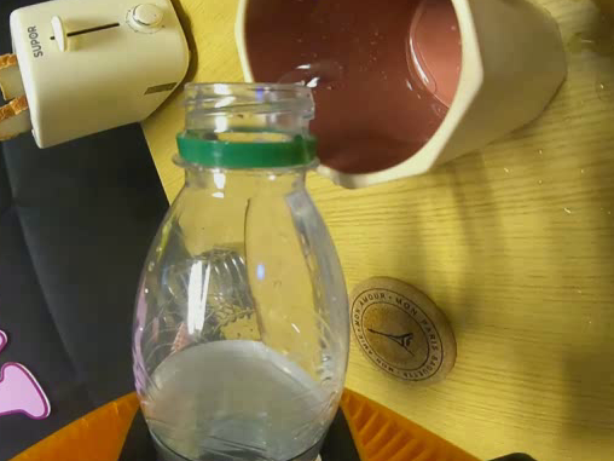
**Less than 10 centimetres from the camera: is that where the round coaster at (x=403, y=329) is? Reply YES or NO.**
NO.

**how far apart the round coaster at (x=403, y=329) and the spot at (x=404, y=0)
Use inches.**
Roughly 9.1 inches.

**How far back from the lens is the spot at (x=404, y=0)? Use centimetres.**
Roughly 13.8 centimetres.

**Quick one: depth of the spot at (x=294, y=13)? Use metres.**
Roughly 0.114 metres.

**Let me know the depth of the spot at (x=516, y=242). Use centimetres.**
Roughly 17.9 centimetres.

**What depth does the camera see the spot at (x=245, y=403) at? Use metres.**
Roughly 0.090 metres.

